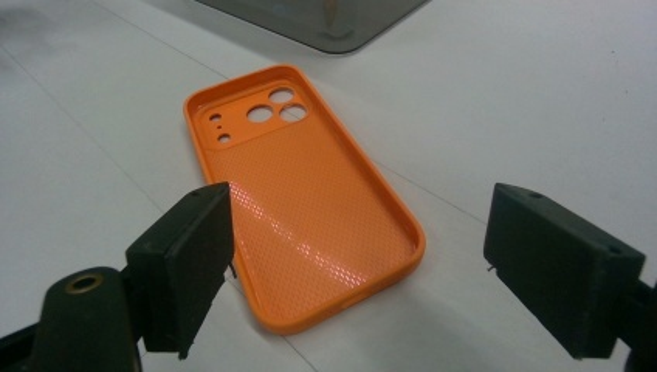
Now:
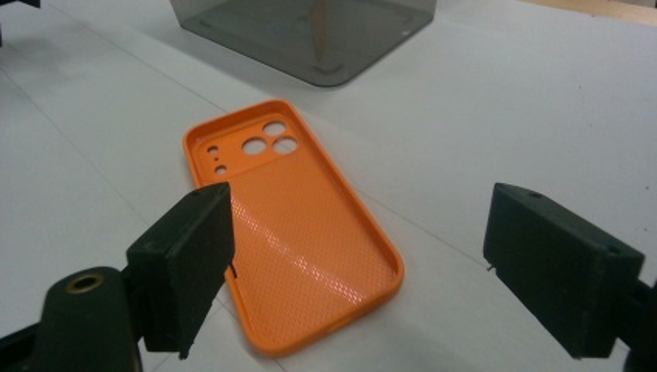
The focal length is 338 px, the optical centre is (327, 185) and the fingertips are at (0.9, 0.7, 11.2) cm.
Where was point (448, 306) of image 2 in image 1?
[474, 281]
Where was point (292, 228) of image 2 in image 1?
[301, 199]
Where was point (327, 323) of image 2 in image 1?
[341, 298]
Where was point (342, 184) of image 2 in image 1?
[355, 152]
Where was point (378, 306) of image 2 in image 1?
[397, 280]
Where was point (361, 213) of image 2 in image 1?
[377, 182]
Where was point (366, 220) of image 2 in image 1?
[383, 191]
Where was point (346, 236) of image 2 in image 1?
[360, 208]
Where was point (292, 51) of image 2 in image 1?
[300, 15]
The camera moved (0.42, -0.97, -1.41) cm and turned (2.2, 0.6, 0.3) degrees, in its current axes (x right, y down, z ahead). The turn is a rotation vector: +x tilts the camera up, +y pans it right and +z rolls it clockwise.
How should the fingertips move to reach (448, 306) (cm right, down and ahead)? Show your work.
Same point in image 1: (474, 281)
Lens distortion: small
Without the rotation = (474, 281) rotated by (-2.2, -0.6, -0.3) degrees = (472, 294)
Disparity in x = 472 - 448 = 24 px
Pixels from centre = 472 - 327 = 145 px
Depth = (focal length · move right - pixels from centre · move ahead) / disparity = (338 · 0.42 - 145 · (-1.41)) / 24 = (141.96 - (-204.45)) / 24 = 346.41 / 24 = 14.4 cm
Right of the camera = (x - centre x) · depth / focal length = (448 - 327) · 14.4 / 338 = 5.2 cm
Down from the camera = (y - centre y) · depth / focal length = (306 - 185) · 14.4 / 338 = 5.2 cm
From the fingertips = (right, down, depth) - fingertips = (5.2, 5.2, 14.4) - (0.9, 0.7, 11.2) = (4.3, 4.5, 3.2) cm
Between the fingers? no
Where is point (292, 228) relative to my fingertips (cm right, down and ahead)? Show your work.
Same point in image 1: (301, 199)
Lens distortion: small
Without the rotation = (301, 199) rotated by (-2.2, -0.6, -0.3) degrees = (297, 212)
Disparity in y = 212 - 228 = -16 px
Pixels from centre = 212 - 185 = 27 px
Depth = (focal length · move down - pixels from centre · move ahead) / disparity = (338 · (-0.97) - 27 · (-1.41)) / (-16) = (-327.86 - (-38.07)) / (-16) = -289.79 / (-16) = 18.1 cm
Right of the camera = (x - centre x) · depth / focal length = (292 - 327) · 18.1 / 338 = -1.9 cm
Down from the camera = (y - centre y) · depth / focal length = (228 - 185) · 18.1 / 338 = 2.3 cm
From the fingertips = (right, down, depth) - fingertips = (-1.9, 2.3, 18.1) - (0.9, 0.7, 11.2) = (-2.8, 1.6, 6.9) cm
Between the fingers? no
